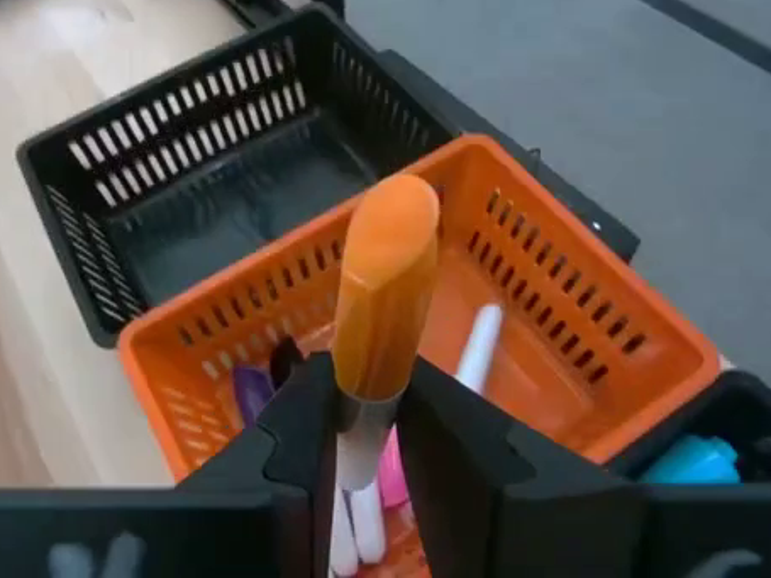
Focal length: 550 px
How far back from the lens is the orange bin at pixel (605,360), in centimetres? Tell me briefly.
The distance from the camera to the orange bin at pixel (605,360) is 19 centimetres.
Compute the depth of the black bin at pixel (210,160) in camera coordinates. In centimetres, please. Tell me briefly.
The depth of the black bin at pixel (210,160) is 28 centimetres.
